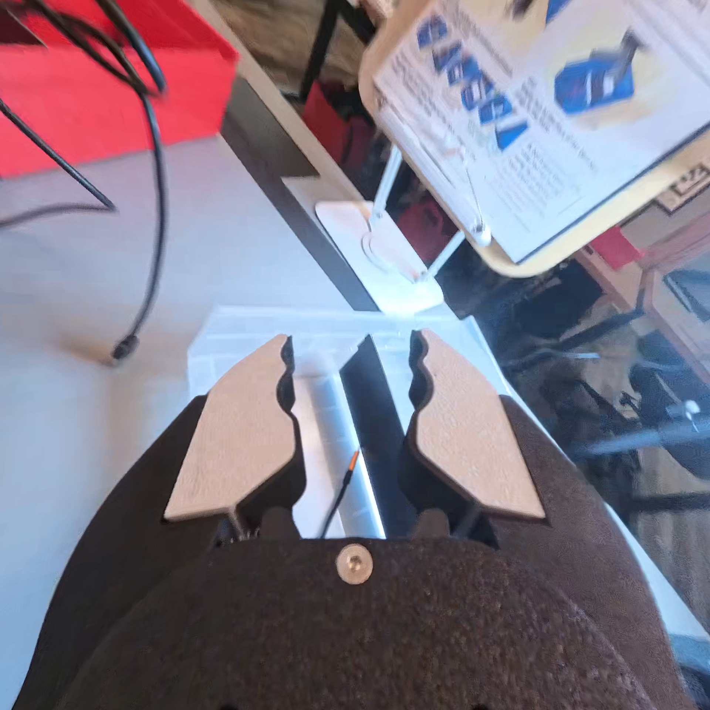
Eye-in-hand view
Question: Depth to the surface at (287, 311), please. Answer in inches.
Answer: ~8.8 inches

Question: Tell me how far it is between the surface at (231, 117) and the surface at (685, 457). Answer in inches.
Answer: ~90.4 inches

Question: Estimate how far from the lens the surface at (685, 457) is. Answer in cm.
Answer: ~149.4 centimeters

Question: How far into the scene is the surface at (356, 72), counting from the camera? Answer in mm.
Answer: ~2985 millimeters

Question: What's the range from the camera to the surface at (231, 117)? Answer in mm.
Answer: ~472 millimeters

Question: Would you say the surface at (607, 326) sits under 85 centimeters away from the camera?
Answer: No

